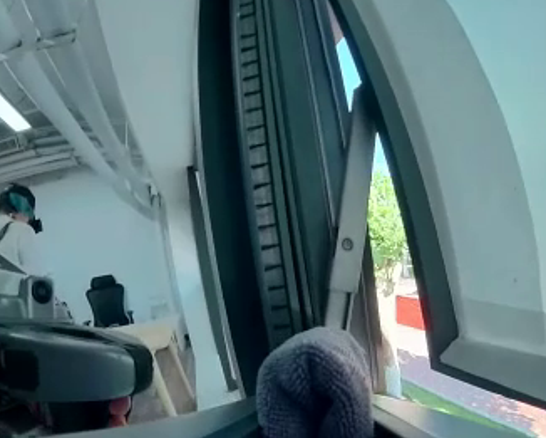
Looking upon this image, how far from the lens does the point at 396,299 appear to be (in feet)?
0.761

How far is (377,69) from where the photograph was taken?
0.219 m

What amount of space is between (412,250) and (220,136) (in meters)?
0.197

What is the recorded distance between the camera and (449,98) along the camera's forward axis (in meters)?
0.188

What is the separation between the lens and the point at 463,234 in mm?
197

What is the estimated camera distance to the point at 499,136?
6.04 inches

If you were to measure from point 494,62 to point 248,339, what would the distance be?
0.980 feet

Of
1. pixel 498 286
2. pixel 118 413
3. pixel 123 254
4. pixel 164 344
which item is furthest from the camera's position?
pixel 123 254

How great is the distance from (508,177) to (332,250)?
160mm

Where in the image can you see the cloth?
[315, 423]

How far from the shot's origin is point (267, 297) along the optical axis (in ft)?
0.592

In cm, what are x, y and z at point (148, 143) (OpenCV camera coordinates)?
(-75.1, -46.4, 151.8)

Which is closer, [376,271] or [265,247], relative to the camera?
[265,247]

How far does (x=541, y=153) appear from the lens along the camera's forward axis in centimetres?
12.4

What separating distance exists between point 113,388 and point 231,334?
98 mm

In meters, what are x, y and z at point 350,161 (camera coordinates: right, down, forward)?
(0.068, -0.053, 0.222)

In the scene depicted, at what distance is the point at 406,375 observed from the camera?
0.747ft

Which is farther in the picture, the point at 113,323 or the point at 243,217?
the point at 113,323
